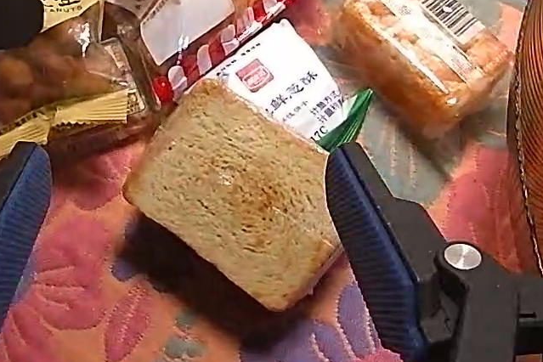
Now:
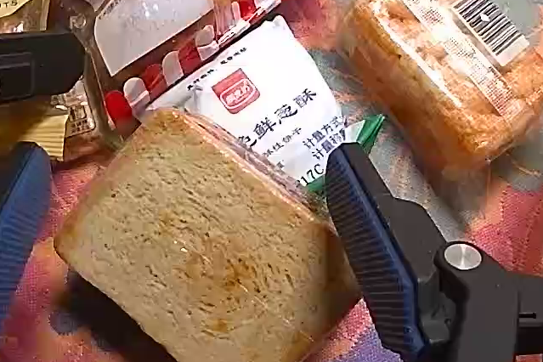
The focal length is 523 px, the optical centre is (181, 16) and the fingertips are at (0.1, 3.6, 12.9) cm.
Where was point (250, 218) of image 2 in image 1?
[276, 154]
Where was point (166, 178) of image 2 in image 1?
[210, 131]
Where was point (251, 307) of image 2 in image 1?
[282, 223]
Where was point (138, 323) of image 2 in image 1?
[194, 248]
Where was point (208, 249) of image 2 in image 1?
[246, 181]
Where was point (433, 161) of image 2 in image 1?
[414, 123]
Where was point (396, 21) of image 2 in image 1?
[376, 15]
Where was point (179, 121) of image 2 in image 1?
[219, 87]
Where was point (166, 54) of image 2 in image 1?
[199, 48]
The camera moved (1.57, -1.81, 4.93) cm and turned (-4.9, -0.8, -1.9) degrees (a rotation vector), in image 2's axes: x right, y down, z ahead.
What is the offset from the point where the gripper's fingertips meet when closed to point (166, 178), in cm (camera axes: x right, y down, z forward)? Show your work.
Match in image 1: (210, 131)
Lens distortion: small
Corrected for the turn = (210, 131) rotated by (4.9, 0.8, 1.9) degrees = (214, 86)
Parallax in y = 86 - 178 = -92 px
Pixels from centre = 86 - 16 = 70 px
Depth = (focal length · move down - pixels from centre · move ahead) / parallax = (523 · (-1.81) - 70 · 4.93) / (-92) = (-946.63 - 345.1) / (-92) = -1291.73 / (-92) = 14.0 cm
Right of the camera ≈ -0.4 cm
Down from the camera ≈ 4.5 cm
From the fingertips = (right, down, depth) - fingertips = (-0.4, 4.5, 14.0) - (0.1, 3.6, 12.9) = (-0.5, 0.9, 1.1) cm
Would closing now pinch that exact spot? maybe
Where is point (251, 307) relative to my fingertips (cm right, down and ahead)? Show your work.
Match in image 1: (282, 223)
Lens distortion: too large to triangulate
Estimated depth ≈ 11.6 cm
Right of the camera ≈ 1.8 cm
Down from the camera ≈ 7.3 cm
From the fingertips = (right, down, depth) - fingertips = (1.8, 7.3, 11.6) - (0.1, 3.6, 12.9) = (1.7, 3.7, -1.3) cm
Would closing now pinch that exact spot? no
